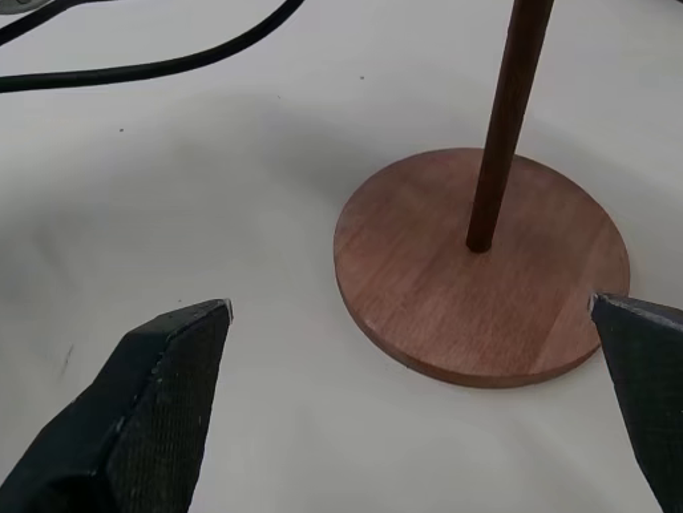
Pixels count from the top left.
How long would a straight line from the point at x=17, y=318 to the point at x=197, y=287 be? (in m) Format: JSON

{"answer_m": 0.082}

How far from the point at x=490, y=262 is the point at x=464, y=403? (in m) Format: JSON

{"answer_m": 0.068}

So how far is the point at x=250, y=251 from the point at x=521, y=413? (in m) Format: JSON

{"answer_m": 0.145}

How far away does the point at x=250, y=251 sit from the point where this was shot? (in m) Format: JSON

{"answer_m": 0.263}

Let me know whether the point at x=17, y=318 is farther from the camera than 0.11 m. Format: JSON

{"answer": true}

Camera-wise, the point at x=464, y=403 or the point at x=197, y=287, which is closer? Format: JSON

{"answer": "point at x=464, y=403"}

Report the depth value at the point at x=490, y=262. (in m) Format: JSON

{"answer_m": 0.243}

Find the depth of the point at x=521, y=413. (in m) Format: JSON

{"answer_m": 0.208}

